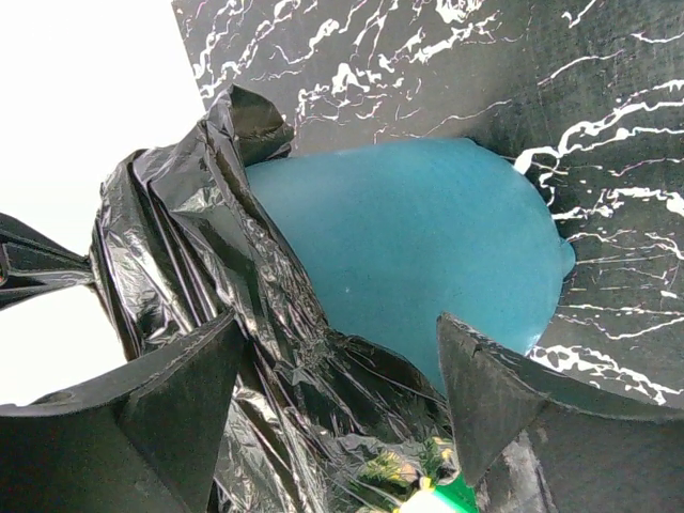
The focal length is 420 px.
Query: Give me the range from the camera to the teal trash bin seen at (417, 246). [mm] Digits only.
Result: 206
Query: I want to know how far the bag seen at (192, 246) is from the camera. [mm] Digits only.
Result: 144
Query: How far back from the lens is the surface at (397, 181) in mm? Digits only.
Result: 226
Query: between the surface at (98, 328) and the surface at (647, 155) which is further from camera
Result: surface at (98, 328)
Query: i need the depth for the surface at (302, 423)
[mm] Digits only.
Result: 128
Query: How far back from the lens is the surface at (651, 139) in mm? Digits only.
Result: 263
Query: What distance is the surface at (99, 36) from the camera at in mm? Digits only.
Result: 623
